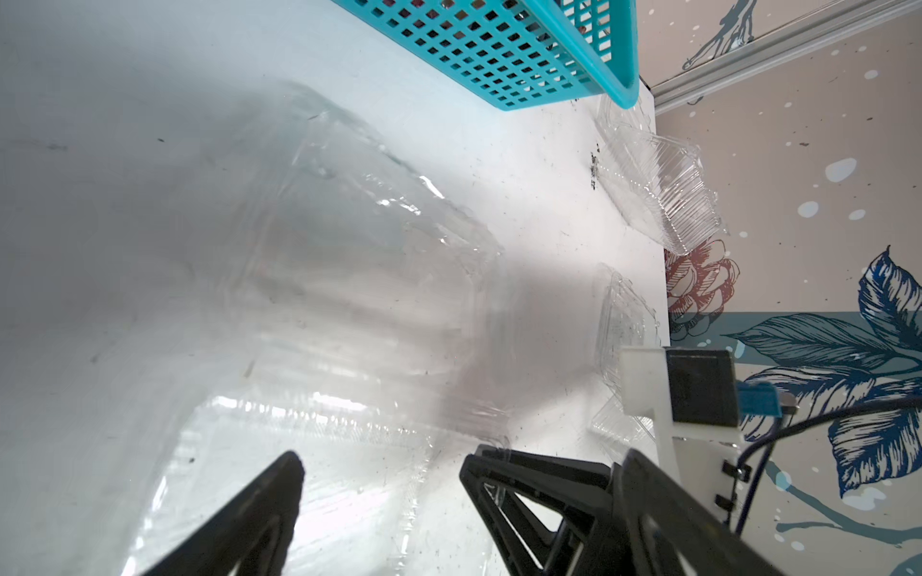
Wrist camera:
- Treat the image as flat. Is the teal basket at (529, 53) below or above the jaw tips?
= above
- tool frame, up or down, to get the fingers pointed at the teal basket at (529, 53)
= up
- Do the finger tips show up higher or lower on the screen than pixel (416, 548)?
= higher
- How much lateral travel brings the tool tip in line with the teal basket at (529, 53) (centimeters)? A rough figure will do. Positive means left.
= -5
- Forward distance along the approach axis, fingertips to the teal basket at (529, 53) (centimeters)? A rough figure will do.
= 19
